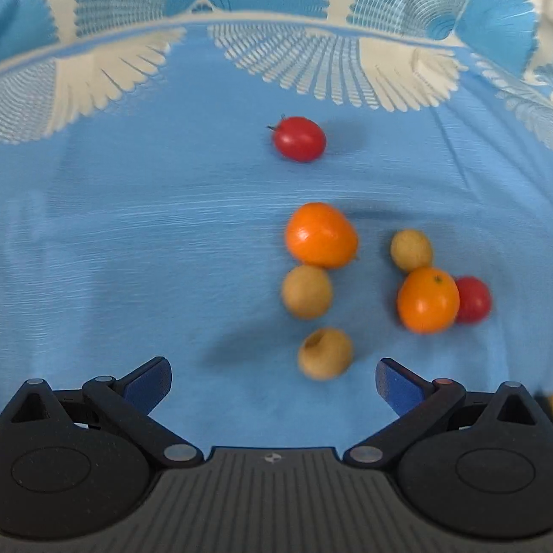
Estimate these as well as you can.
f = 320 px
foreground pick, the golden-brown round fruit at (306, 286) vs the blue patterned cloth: The golden-brown round fruit.
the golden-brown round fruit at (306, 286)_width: 2.6 cm.
